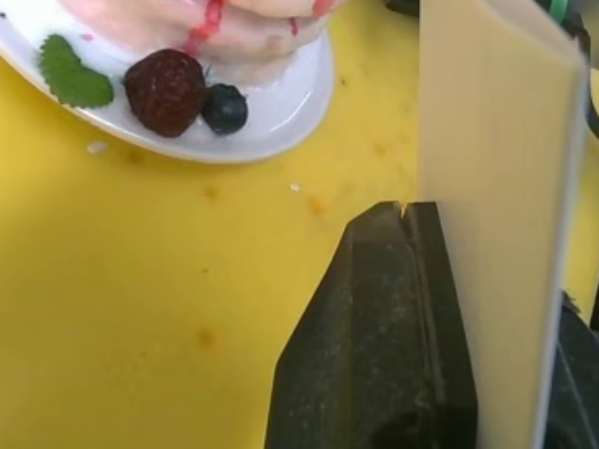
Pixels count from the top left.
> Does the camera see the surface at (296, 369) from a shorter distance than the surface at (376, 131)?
yes
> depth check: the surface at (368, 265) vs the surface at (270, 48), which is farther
the surface at (270, 48)
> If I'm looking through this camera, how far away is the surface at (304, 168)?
7.3 in
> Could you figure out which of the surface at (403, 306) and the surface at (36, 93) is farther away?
the surface at (36, 93)
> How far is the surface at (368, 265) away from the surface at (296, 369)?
0.5 in
